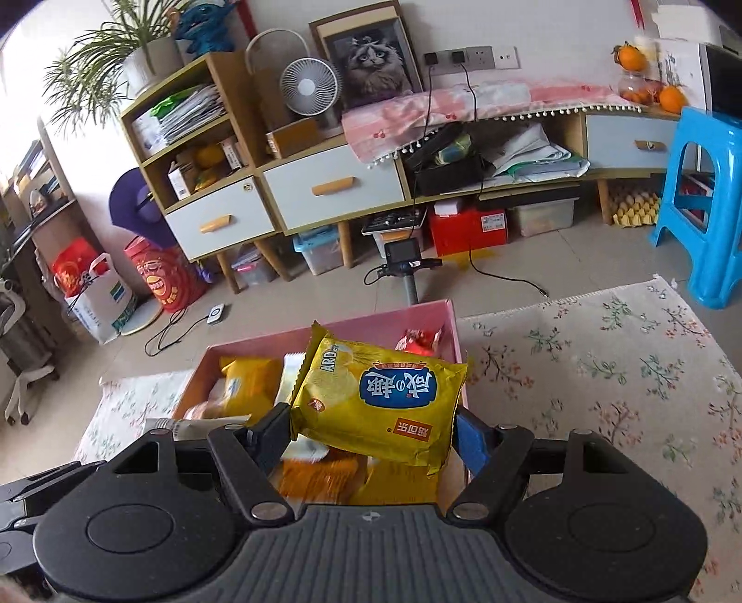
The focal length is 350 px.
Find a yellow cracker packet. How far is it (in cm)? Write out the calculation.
Pixel: (361, 398)
Edge pixels: (361, 454), (390, 349)
Span in the image = √((390 - 361)² + (454 - 349)²) = 109 px
Real span ≈ 4.2 cm
Distance = focal length × real span / span in the image = 350 × 4.2 / 109 = 13.5 cm
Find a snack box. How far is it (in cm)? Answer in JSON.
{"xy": [382, 329], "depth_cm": 29.7}
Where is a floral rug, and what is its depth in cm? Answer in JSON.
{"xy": [624, 363], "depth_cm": 22.8}
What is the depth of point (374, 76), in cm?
86.9
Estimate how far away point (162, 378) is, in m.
0.392
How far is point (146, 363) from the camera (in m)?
1.069
